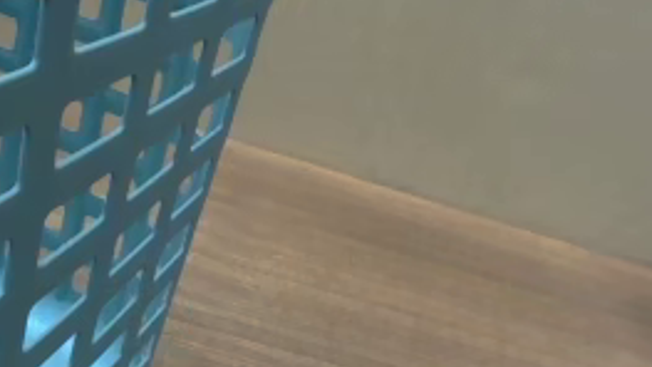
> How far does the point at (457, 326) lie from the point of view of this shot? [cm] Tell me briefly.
Along the camera's viewing axis, the point at (457, 326) is 47.2 cm out.
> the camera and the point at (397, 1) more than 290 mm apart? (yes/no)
Yes.
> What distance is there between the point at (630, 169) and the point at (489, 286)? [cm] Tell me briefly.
Measured in 3D, the distance from the point at (630, 169) to the point at (489, 286) is 15.1 cm.
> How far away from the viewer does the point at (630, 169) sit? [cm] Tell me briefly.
The point at (630, 169) appears at a camera distance of 59.1 cm.
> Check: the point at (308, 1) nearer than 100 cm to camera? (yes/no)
Yes.
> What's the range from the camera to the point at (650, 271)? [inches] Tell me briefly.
The point at (650, 271) appears at a camera distance of 23.8 in.
